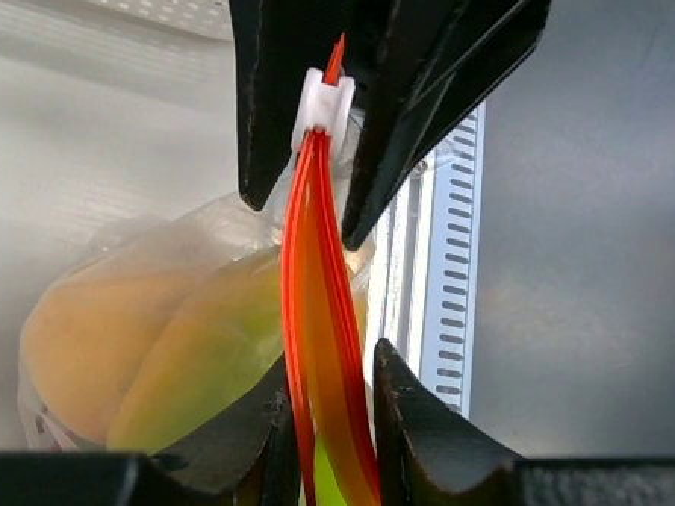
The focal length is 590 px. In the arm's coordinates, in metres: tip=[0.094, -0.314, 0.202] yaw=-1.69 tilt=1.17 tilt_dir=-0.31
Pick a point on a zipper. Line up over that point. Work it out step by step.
Zipper: pixel (347, 317)
Where the gripper would land: (204, 394)
Offset right in the picture ~ -0.007 m, after correcting for the viewing angle (in raw pixels, the point is right of the landing spot)
Offset up in the picture ~ 0.005 m
Picture right, in the arm's axes = (cos(yaw), sin(yaw)) = (cos(-1.69), sin(-1.69)) = (-0.119, -0.993)
Picture up, in the arm's axes = (-sin(yaw), cos(yaw)) = (0.993, -0.119)
Move = offset right * picture right + offset up * picture up = -0.007 * (-0.119, -0.993) + 0.005 * (0.993, -0.119) = (0.006, 0.006) m
Target = tip + move = (0.094, -0.314) + (0.006, 0.006) = (0.100, -0.308) m
Length of the move = sqrt(0.006**2 + 0.006**2) = 0.008 m
Lined up before the move (within 0.02 m)? 0.008 < 0.02, so yes
